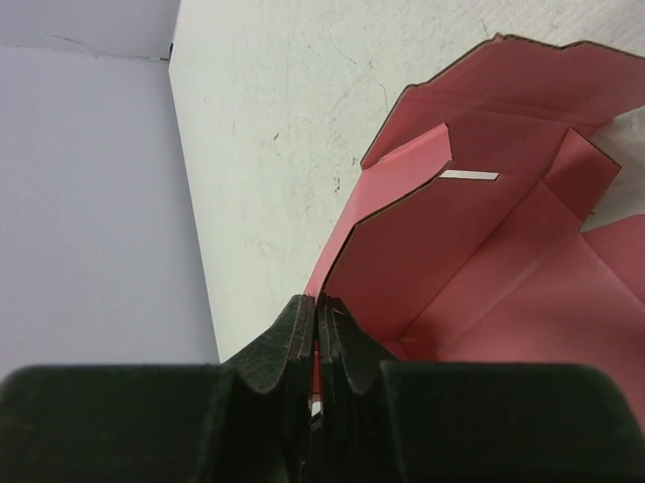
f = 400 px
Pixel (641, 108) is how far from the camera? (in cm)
11.8 cm

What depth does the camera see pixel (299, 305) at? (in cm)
12.9 cm

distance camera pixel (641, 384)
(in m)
0.125 m

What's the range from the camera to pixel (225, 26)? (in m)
0.448 m

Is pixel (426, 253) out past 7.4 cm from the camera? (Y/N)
Y

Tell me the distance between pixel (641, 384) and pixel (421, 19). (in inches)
6.9 in

